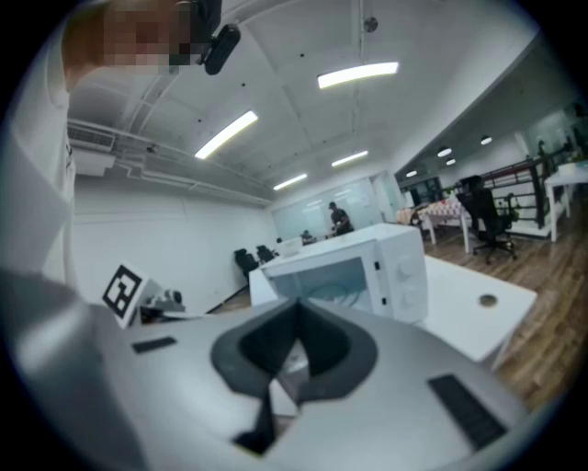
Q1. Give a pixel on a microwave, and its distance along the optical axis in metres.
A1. (367,267), 0.32 metres

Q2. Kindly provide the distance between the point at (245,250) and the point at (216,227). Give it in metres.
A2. about 1.08 metres

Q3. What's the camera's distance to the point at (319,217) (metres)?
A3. about 5.66 metres

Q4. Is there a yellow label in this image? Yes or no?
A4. no

